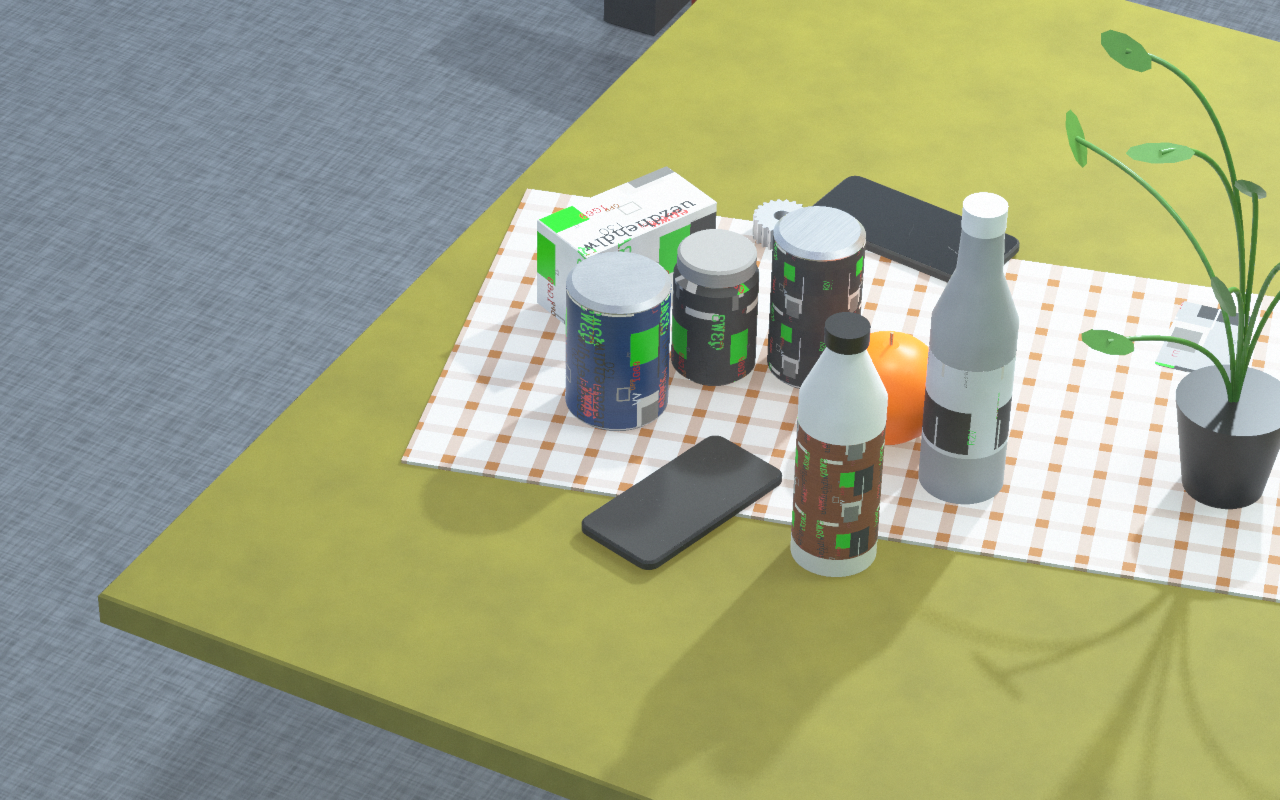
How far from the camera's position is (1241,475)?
2504 millimetres

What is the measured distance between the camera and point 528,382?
103.62 inches

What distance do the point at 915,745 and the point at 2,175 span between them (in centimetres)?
213.0

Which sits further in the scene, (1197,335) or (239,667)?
(1197,335)

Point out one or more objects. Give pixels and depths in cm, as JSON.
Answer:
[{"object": "phone", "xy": [905, 226], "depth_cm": 278.6}]

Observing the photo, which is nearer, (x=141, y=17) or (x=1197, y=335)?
(x=1197, y=335)

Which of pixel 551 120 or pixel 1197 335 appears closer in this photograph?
pixel 1197 335

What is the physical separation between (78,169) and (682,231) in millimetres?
1681

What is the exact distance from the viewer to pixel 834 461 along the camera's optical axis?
7.885 feet

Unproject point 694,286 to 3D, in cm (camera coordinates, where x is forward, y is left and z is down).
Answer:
(258.2, -3.9, -8.1)

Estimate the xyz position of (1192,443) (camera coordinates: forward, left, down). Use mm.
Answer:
(2502, -381, 30)

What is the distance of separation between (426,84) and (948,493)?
76.95 inches

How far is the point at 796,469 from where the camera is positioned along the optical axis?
243.6cm

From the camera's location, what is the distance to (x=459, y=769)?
11.194 ft

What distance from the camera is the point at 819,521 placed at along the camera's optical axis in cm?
243.7

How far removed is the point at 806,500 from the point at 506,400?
0.927 feet

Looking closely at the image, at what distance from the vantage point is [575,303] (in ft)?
8.314

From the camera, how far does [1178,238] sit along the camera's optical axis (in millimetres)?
2799
